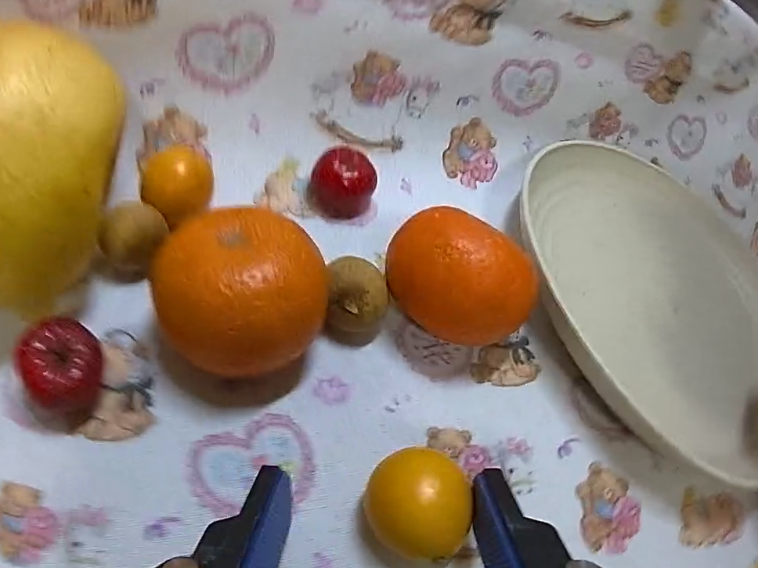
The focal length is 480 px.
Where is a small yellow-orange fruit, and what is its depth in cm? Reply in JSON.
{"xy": [418, 501], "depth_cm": 10.7}
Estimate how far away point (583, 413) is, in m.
0.167
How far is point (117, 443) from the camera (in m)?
0.122
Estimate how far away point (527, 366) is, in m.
0.171
